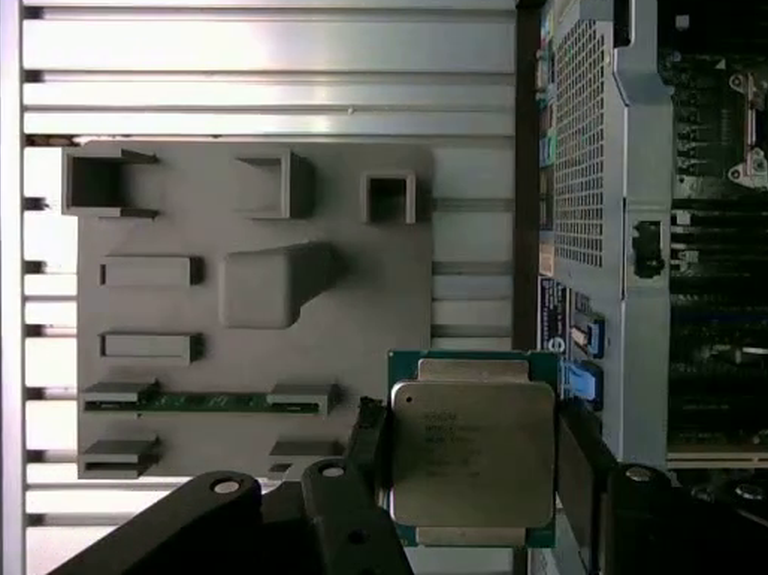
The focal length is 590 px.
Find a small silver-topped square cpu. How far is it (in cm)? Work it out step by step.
Pixel: (471, 439)
Edges: (472, 362), (472, 527)
Size in the image = 527 − 362 = 165 px
Real size ≈ 4.2 cm
Depth = focal length × real size ÷ size in the image = 590 × 4.2 ÷ 165 = 15.0 cm
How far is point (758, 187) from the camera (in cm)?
35.7
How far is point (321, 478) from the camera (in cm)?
10.8
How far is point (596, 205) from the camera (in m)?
0.238
